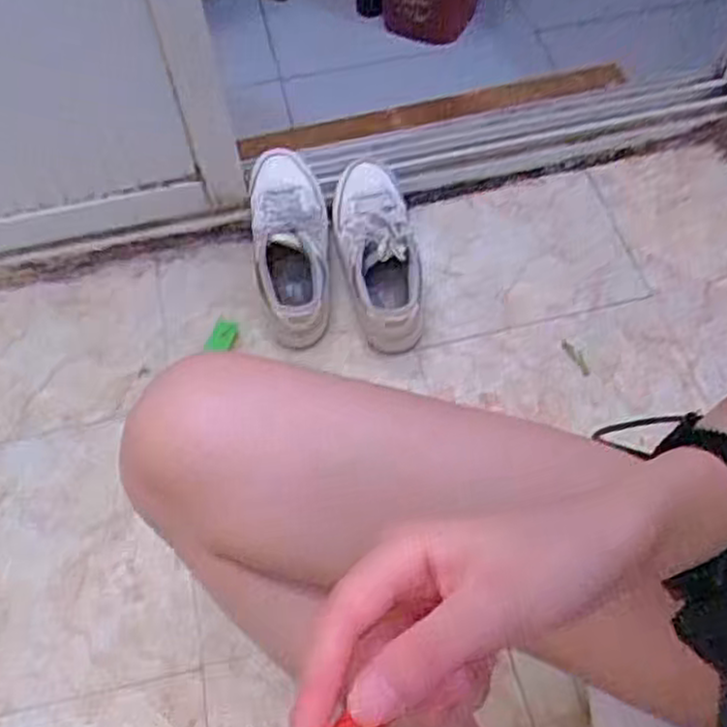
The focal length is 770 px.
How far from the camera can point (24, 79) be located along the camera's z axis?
2.681 feet

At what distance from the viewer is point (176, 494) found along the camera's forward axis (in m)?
0.438

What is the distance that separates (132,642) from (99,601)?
0.056 metres

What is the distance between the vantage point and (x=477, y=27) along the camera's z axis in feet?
6.101

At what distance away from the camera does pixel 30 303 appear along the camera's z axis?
3.182 ft

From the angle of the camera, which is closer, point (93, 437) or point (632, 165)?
point (93, 437)

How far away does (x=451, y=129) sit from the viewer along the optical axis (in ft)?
3.399

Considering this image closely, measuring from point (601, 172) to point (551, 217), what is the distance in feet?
0.362

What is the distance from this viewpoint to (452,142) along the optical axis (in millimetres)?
1029

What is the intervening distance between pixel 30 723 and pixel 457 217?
75.1 cm

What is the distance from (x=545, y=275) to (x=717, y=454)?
644 mm

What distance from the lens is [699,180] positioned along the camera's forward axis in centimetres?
101.9

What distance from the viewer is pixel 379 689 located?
221 millimetres

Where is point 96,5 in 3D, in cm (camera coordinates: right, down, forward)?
(-26.5, -35.5, 75.0)

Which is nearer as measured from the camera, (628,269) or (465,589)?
(465,589)

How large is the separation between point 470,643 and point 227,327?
745 mm

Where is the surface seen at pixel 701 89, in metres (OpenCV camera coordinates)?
(0.468, -0.380, 1.067)

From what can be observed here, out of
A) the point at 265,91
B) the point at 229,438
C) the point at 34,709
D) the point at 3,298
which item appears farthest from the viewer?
the point at 265,91

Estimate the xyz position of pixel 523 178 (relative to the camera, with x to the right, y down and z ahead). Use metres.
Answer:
(0.215, -0.249, 1.034)

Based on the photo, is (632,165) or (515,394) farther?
(632,165)

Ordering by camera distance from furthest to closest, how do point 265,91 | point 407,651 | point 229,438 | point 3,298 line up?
point 265,91 → point 3,298 → point 229,438 → point 407,651

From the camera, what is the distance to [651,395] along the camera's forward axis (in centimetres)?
87.7

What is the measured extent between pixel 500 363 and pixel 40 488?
54.7cm
